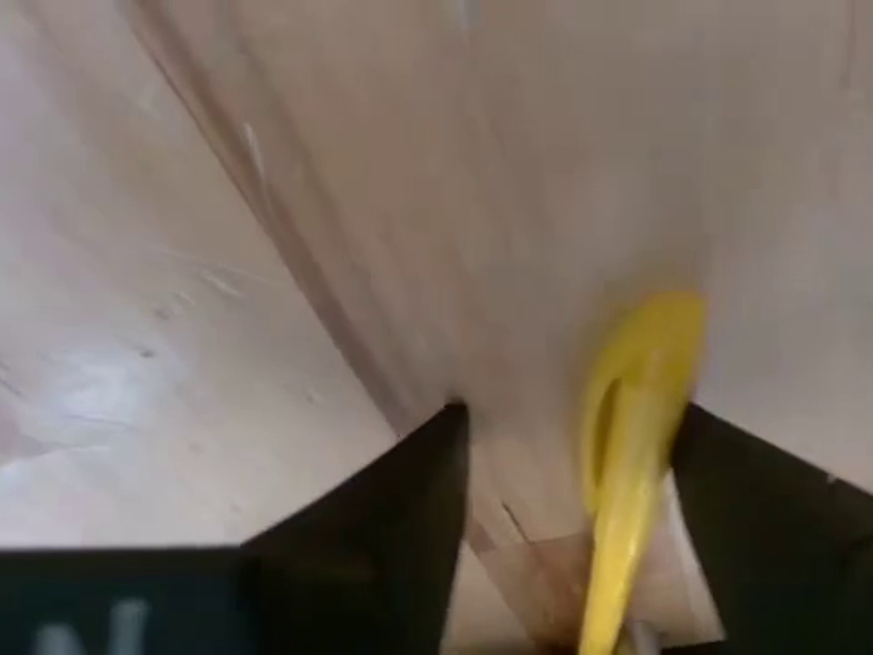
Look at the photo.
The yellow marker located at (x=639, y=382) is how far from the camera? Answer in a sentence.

Looking through the camera, the yellow marker located at (x=639, y=382) is about 9.8 cm away.

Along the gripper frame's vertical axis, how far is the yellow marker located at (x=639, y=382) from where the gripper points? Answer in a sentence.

From the hand camera's perspective, the yellow marker located at (x=639, y=382) is offset from the gripper centerline by 1.4 cm up.

